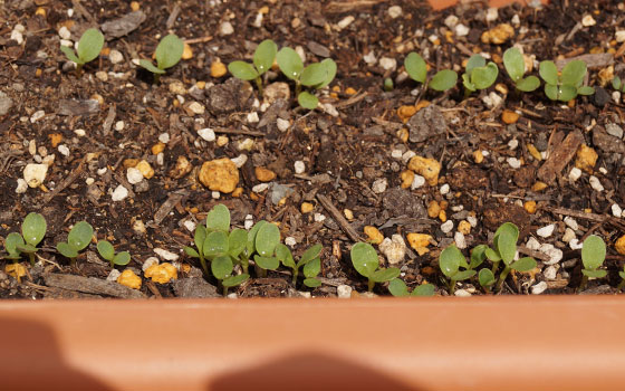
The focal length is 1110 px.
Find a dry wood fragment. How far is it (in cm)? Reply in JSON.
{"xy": [90, 286], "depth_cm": 38.3}
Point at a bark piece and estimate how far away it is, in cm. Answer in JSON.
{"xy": [560, 156], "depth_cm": 42.6}
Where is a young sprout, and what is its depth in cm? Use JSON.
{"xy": [507, 253], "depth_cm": 37.9}
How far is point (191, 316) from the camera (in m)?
0.32
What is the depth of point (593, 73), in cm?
45.7
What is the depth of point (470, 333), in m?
0.32
